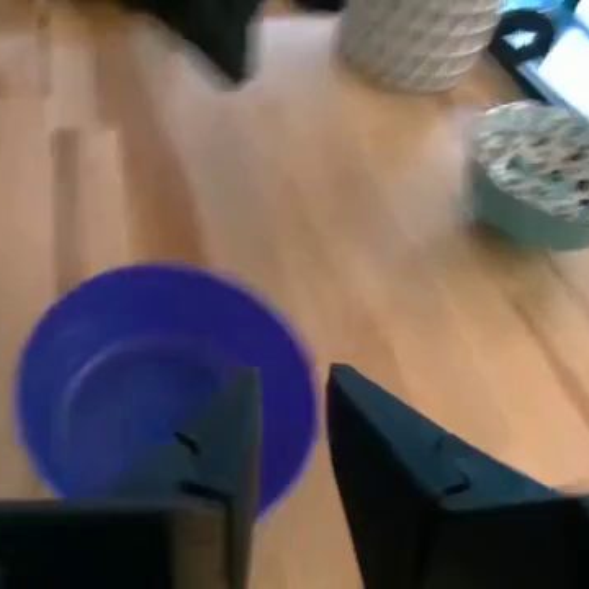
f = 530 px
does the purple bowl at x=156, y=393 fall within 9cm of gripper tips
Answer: no
